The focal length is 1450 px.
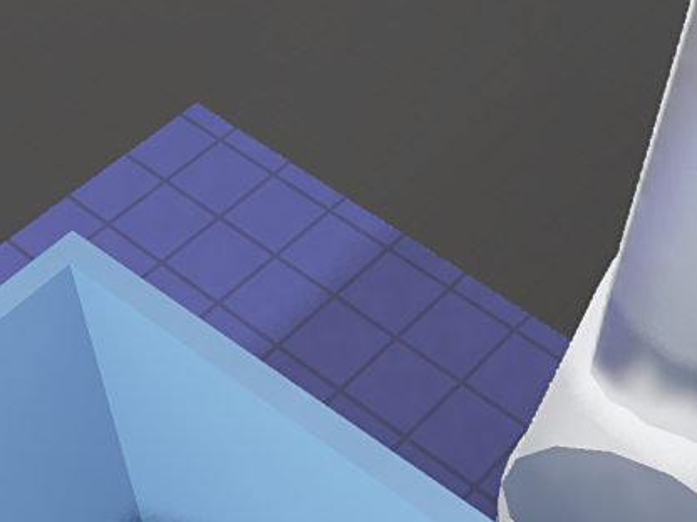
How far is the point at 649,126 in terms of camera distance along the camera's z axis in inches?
80.73

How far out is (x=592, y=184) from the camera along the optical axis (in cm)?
198.0

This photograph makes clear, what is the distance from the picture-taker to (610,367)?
501 millimetres

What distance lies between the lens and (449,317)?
71.2 centimetres

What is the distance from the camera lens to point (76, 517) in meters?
0.53

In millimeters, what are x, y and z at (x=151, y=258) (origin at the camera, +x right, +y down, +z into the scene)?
(-100, -1, 744)

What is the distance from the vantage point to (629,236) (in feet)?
1.53

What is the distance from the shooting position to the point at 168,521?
21.56 inches

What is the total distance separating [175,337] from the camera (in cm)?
43.2

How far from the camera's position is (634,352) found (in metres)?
0.48

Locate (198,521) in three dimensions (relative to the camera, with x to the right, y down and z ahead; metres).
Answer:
(-0.053, 0.093, 0.523)
